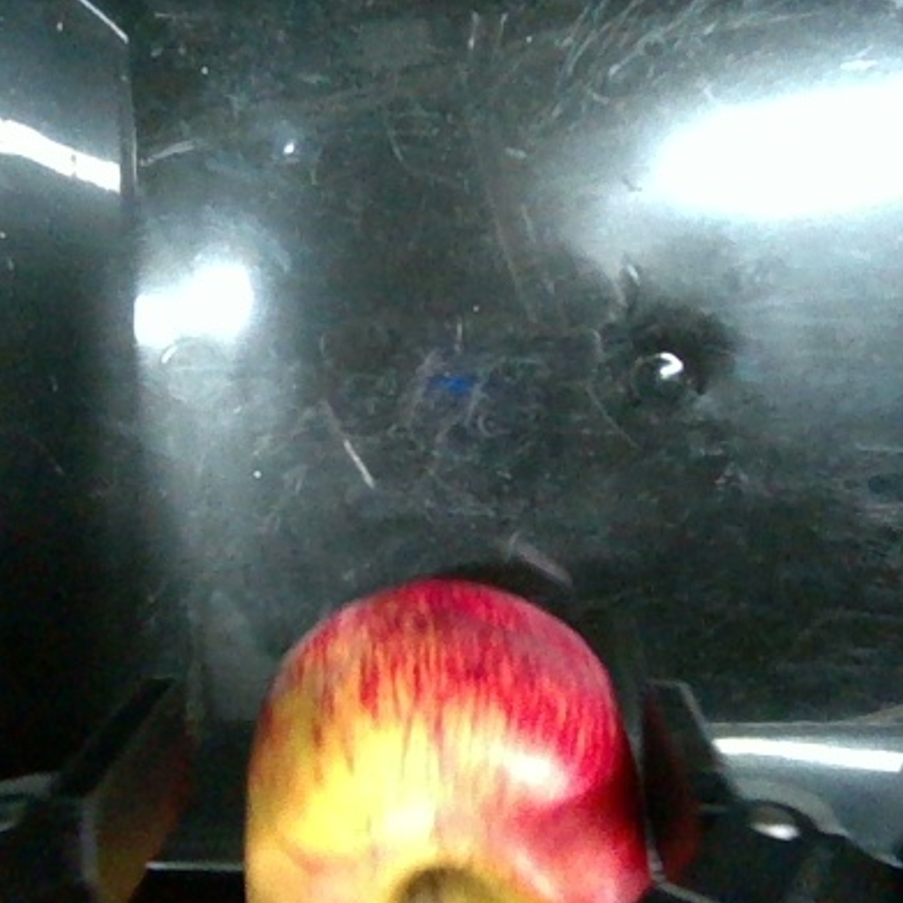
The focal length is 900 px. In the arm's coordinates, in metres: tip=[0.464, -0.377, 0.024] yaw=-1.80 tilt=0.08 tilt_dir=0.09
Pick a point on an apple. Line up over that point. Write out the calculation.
Apple: at (437, 767)
Spot straight below the gripper: (413, 745)
Gap right in the image ~ 0.008 m
Gap up in the image ~ 0.015 m (as if seen from straight overhead; perspective puts the point's pixel below the landing spot)
Image right, in the arm's axes = (cos(yaw), sin(yaw)) = (cos(-1.80), sin(-1.80)) = (-0.227, -0.974)
Image up, in the arm's axes = (-sin(yaw), cos(yaw)) = (0.974, -0.227)
Move = gap right * image right + gap up * image up = 0.008 * (-0.227, -0.974) + 0.015 * (0.974, -0.227) = (0.013, -0.011) m
Target = tip + move = (0.464, -0.377) + (0.013, -0.011) = (0.477, -0.388) m
Distance to move = sqrt(0.013**2 + (-0.011)**2) = 0.017 m
Lined up already (within 0.02 m)? 0.017 < 0.02, so yes
